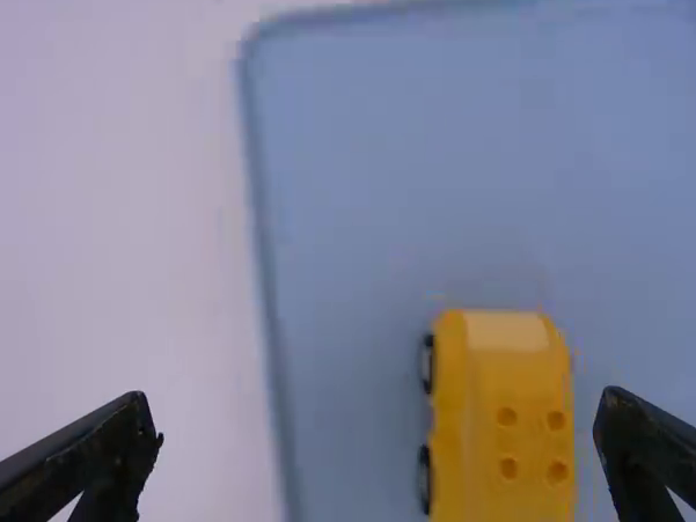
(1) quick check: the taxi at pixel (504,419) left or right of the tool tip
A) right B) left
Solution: A) right
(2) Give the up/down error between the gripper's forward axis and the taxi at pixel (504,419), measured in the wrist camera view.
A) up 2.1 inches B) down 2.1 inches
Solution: B) down 2.1 inches
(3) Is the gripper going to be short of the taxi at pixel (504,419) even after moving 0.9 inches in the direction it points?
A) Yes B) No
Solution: A) Yes
